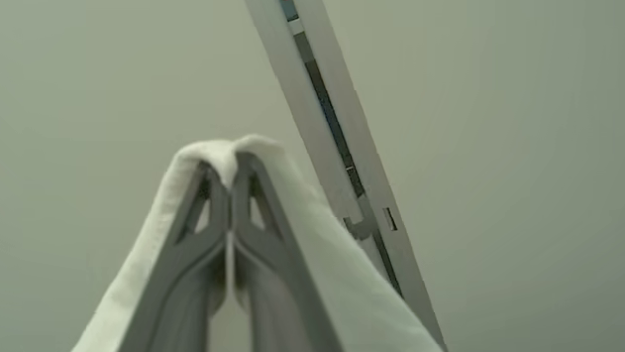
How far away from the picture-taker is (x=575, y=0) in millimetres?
556

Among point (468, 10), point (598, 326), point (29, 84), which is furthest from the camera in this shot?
point (598, 326)

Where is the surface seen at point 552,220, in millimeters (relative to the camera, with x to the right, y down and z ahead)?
(280, 51, 652)

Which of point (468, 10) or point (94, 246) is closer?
point (468, 10)

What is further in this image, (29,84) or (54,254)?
(54,254)

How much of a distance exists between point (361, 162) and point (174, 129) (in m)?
0.249

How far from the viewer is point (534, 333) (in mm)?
712

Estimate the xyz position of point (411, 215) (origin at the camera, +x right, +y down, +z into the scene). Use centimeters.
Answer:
(12.2, 4.9, 66.4)

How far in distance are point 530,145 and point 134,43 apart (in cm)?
50.0

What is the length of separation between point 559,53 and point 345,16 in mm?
232

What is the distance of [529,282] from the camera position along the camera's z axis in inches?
26.97

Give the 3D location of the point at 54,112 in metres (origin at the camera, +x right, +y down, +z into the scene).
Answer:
(-0.369, -0.088, 0.642)

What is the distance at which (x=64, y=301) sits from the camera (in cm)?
75.3

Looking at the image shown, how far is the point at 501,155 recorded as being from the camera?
626mm

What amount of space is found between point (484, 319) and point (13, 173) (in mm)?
702

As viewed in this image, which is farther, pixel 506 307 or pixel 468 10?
pixel 506 307

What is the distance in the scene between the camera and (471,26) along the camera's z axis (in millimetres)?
574

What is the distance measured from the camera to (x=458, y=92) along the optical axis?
60.3cm

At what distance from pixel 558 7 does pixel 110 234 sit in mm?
643

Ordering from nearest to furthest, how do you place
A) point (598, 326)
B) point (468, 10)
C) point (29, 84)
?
1. point (468, 10)
2. point (29, 84)
3. point (598, 326)

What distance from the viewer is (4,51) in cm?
61.2

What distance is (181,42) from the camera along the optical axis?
60.1 cm

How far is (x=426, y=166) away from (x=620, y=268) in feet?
0.845
